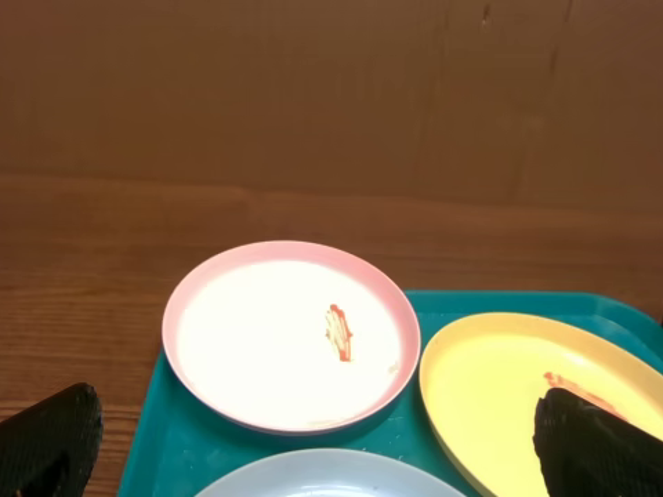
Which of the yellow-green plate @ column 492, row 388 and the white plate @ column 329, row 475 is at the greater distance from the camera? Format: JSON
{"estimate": "yellow-green plate"}

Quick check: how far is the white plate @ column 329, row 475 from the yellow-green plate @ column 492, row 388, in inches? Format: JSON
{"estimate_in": 5.6}

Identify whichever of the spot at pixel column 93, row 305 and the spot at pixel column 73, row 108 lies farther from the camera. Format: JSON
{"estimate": "spot at pixel column 73, row 108"}

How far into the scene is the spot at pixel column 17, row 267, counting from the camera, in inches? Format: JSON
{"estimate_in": 15.7}

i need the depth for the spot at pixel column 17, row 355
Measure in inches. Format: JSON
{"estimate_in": 12.2}

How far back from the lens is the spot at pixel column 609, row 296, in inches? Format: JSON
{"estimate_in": 18.0}

